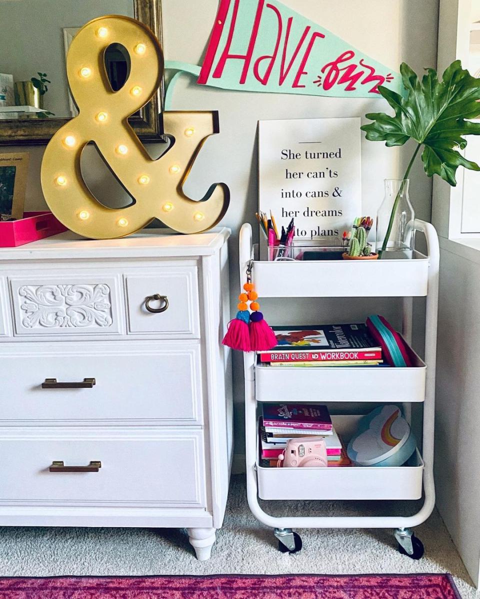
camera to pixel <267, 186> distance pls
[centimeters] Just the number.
214
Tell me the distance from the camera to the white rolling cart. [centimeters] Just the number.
191
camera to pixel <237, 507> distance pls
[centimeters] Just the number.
214
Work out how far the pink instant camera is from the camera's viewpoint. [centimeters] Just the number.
198
